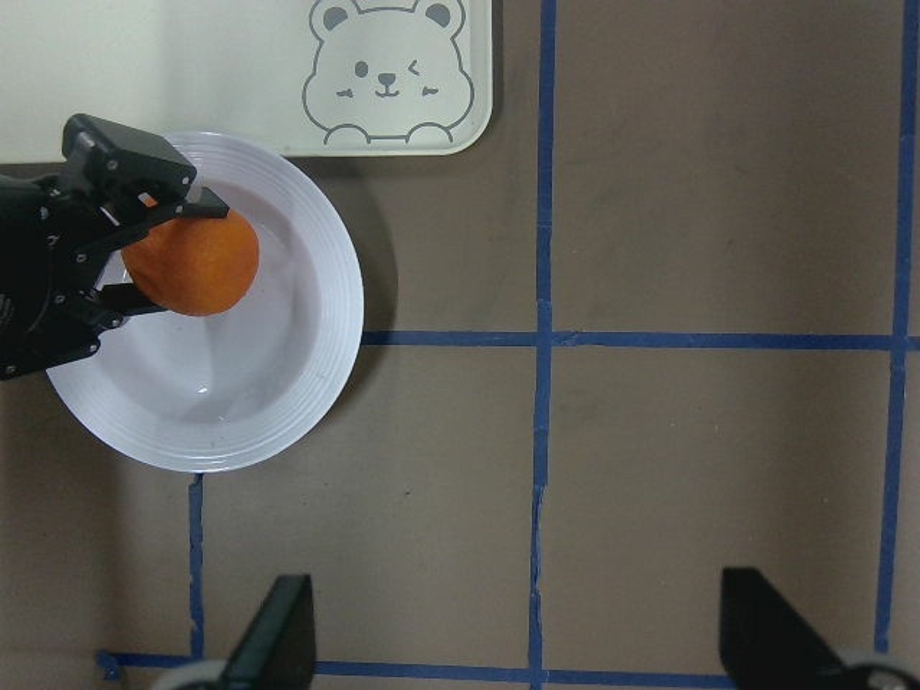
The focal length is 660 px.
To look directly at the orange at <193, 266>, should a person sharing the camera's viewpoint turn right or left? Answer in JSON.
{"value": "left"}
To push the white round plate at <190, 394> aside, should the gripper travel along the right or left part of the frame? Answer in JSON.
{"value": "left"}
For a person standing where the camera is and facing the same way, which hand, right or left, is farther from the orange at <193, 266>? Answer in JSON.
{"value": "right"}
